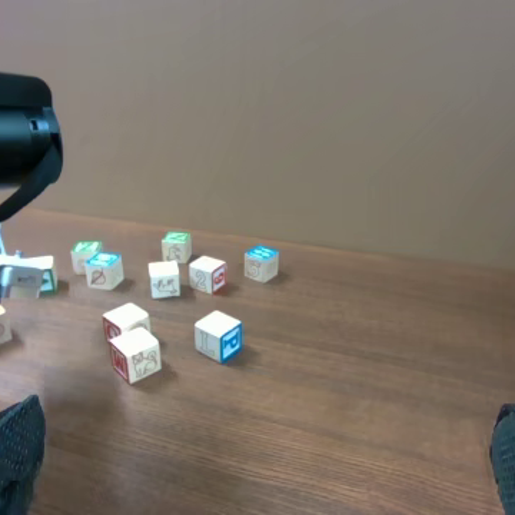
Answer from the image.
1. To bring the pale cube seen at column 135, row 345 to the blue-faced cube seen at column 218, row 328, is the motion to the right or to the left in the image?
right
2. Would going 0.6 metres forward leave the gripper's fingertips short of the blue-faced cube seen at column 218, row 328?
No
